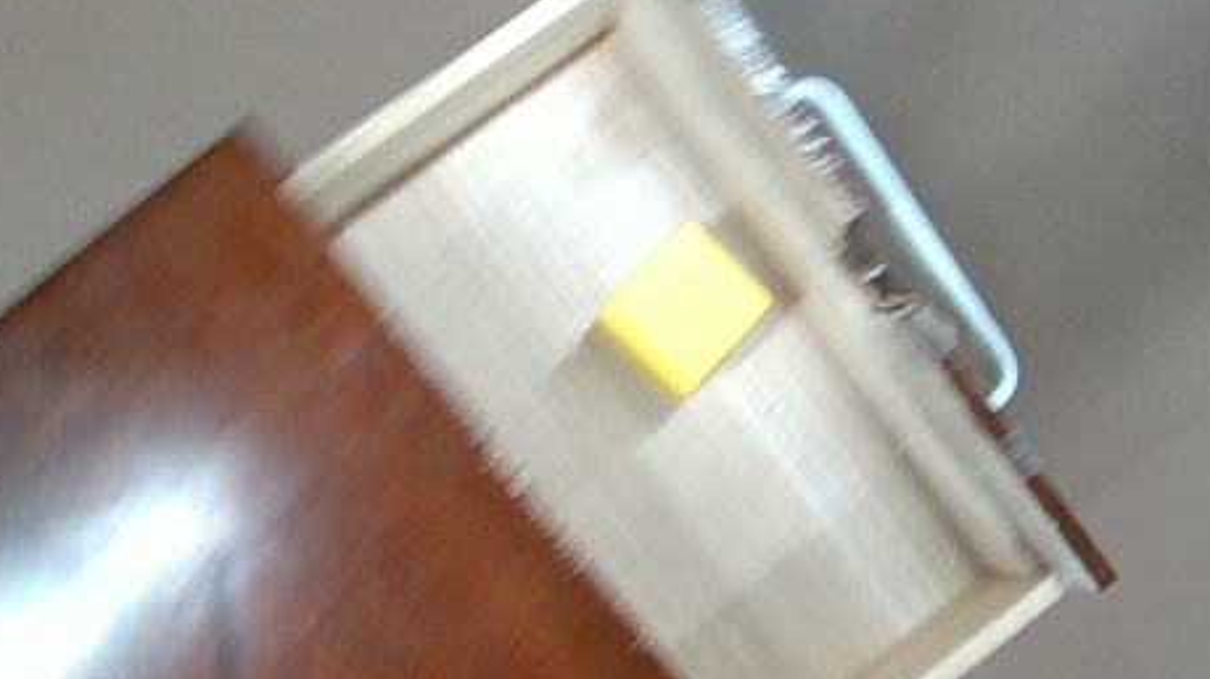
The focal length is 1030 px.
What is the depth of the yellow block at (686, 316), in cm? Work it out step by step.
Actual span ~ 6.5 cm
Endpoints: (636, 266), (728, 358)
Span in the image = sqrt((728 - 636)**2 + (358 - 266)**2) = 130 px
Depth = focal length * actual span / span in the image = 1030 * 6.5 / 130 = 51.5 cm
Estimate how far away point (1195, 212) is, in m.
0.597
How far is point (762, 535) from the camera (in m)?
0.592
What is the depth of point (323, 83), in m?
0.557
